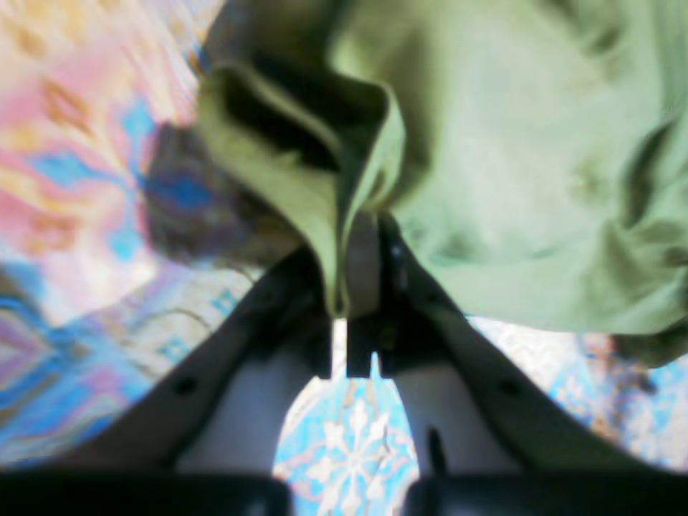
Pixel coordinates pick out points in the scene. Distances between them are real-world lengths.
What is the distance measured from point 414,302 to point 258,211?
0.394 ft

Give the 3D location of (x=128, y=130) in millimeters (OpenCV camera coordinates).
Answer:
(-84, -50, 155)

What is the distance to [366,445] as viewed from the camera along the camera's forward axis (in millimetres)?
223

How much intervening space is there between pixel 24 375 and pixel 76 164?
3.04 inches

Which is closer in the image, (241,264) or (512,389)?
(512,389)

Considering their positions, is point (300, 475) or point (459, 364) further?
point (300, 475)

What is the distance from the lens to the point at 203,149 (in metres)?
0.17

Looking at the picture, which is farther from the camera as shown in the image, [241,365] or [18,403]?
[18,403]

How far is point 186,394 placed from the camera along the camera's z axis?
61 millimetres

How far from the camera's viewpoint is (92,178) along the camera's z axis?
14.9cm

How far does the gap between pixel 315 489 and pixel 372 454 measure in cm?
3.9

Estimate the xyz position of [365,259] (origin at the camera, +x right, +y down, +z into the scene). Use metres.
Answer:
(0.006, 0.000, 0.101)

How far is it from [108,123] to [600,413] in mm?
484

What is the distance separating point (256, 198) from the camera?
185mm

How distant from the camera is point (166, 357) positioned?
0.16 metres

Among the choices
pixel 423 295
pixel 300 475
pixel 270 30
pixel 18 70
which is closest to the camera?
pixel 423 295

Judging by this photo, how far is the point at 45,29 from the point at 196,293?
10.9cm

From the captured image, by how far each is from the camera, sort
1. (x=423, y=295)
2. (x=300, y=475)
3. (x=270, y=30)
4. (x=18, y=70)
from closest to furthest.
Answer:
1. (x=423, y=295)
2. (x=18, y=70)
3. (x=270, y=30)
4. (x=300, y=475)

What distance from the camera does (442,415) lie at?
72 mm

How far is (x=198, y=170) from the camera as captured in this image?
0.558ft

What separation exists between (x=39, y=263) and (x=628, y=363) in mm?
540

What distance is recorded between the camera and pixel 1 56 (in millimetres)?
133

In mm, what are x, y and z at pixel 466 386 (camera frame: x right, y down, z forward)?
(20, 21, 62)
